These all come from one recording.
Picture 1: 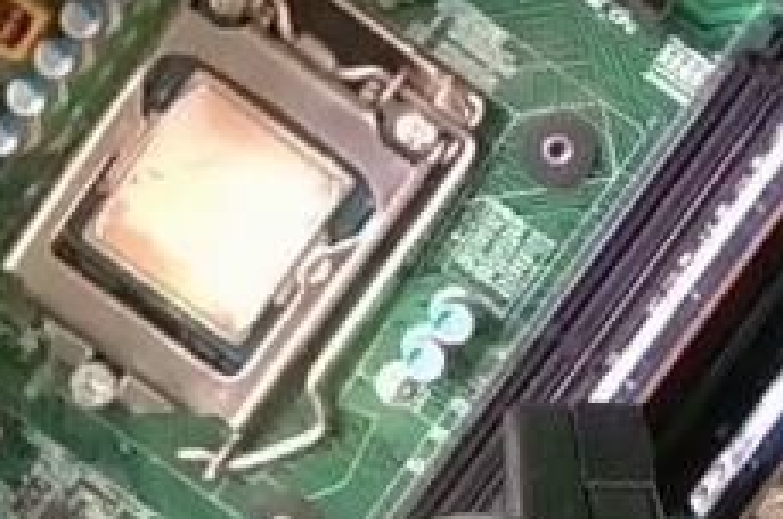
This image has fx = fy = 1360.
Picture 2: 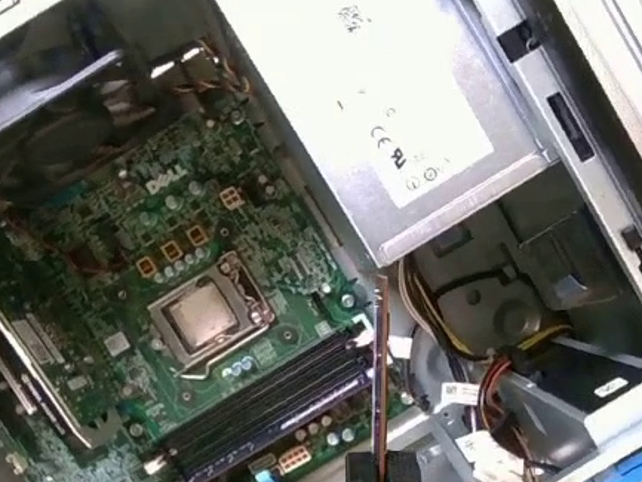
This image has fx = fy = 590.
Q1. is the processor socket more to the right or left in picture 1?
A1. Left.

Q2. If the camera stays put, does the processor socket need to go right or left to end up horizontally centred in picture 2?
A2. Right.

